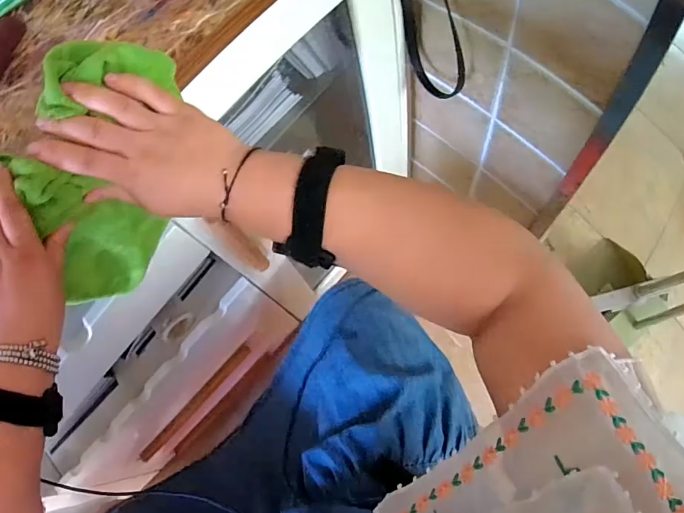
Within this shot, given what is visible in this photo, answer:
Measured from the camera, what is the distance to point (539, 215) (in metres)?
0.719

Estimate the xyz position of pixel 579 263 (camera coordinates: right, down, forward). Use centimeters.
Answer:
(65.8, -0.8, 114.5)

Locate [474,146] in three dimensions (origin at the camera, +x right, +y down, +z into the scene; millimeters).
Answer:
(225, -183, 732)

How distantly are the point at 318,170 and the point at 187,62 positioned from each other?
5.27 inches

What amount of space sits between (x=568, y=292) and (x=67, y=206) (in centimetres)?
33.9

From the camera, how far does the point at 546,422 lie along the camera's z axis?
220 millimetres

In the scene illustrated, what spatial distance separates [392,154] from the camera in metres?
0.813

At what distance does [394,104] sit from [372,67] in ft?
0.406

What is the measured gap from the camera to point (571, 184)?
0.592m

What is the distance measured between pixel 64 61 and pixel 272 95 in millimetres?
342

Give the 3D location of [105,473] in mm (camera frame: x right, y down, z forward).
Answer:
(-403, 379, 664)

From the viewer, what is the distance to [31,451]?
0.232 metres

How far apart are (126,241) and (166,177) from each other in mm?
105

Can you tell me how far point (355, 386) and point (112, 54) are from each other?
1.424 ft

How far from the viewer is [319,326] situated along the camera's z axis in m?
0.614

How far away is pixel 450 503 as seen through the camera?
245mm

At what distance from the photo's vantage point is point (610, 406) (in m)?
0.198

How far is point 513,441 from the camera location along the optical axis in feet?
0.762
